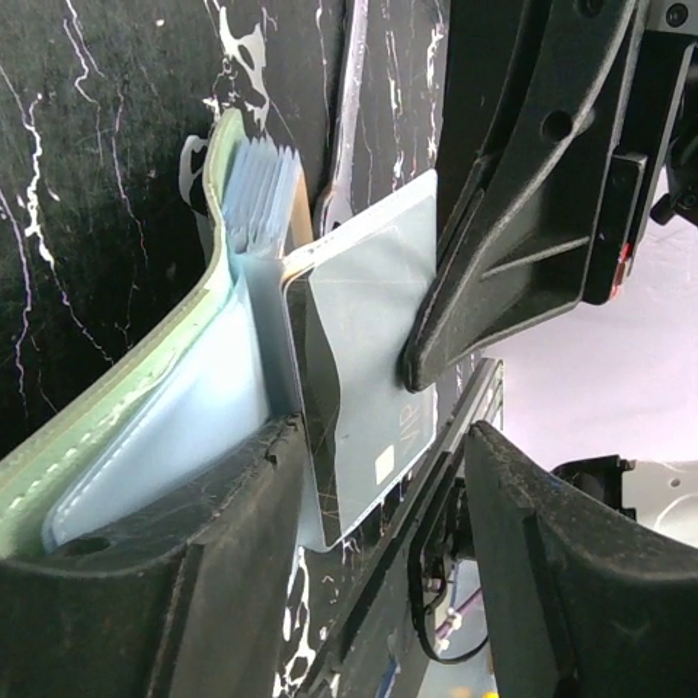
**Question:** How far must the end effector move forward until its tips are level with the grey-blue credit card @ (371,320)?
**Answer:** 2.0 centimetres.

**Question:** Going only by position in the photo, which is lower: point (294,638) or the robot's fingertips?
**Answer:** Point (294,638).

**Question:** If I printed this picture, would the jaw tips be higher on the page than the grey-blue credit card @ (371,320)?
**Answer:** No.

